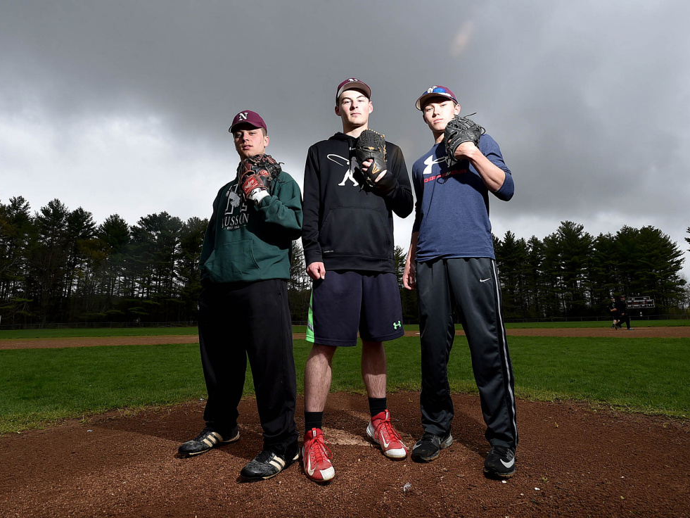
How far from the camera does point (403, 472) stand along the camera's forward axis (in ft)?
7.72

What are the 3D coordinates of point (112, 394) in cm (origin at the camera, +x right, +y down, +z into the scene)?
(-332, 193, 557)

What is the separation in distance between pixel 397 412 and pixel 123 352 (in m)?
11.6

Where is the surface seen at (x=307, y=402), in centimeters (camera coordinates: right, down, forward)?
(-26, 97, 265)

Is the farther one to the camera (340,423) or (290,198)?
(340,423)

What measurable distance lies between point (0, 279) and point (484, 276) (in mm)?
56626

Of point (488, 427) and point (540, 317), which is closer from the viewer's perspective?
point (488, 427)

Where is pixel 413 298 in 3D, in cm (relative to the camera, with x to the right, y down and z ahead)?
(881, 501, 5012)

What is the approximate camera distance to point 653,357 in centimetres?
899

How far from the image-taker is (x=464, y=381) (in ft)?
19.6

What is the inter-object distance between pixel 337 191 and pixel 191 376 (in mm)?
6023

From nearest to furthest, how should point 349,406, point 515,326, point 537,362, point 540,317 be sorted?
point 349,406 < point 537,362 < point 515,326 < point 540,317

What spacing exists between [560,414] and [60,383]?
7.61 metres

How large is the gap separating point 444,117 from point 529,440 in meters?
2.58

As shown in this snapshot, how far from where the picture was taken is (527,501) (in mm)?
2011

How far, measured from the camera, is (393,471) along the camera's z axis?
2.38 m

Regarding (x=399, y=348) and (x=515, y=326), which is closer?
(x=399, y=348)

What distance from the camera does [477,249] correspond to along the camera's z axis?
2651 millimetres

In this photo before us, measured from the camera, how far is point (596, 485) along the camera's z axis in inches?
85.5

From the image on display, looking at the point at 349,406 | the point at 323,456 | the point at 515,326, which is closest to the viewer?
the point at 323,456

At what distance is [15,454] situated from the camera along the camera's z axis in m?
2.97

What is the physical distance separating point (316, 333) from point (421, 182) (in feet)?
4.74

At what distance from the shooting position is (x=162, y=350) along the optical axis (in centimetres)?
1321
